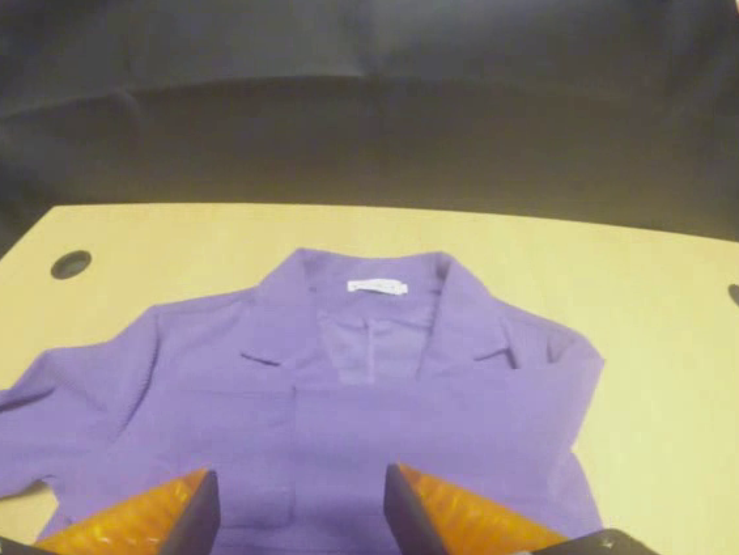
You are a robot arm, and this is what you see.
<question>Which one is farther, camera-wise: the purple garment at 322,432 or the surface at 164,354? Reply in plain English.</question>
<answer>For the purple garment at 322,432 versus the surface at 164,354, the deeper object is the surface at 164,354.</answer>
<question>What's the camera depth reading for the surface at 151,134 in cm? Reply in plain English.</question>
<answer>The estimated depth of the surface at 151,134 from the camera is 45.7 cm.</answer>
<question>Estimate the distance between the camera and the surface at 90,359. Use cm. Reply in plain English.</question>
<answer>Seen from the camera, the surface at 90,359 lies at a depth of 28.8 cm.</answer>
